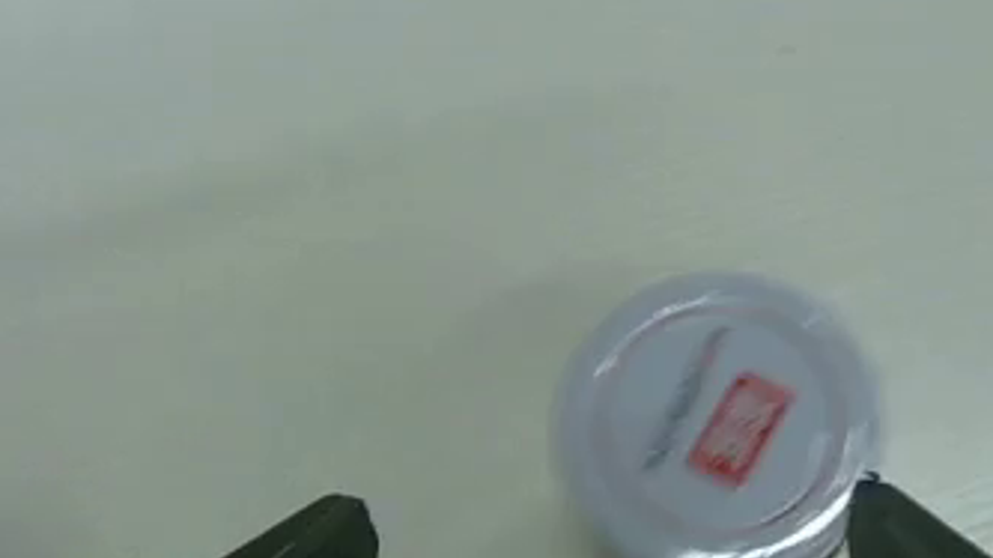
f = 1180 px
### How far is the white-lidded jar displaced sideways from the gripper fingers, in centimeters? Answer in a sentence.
Relative to the jaws, the side-to-side position of the white-lidded jar is 1.8cm right.

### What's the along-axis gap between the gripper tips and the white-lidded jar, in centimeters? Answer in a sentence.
Moving straight along its axis, the tool tip reaches the level of the white-lidded jar after 5.1cm.

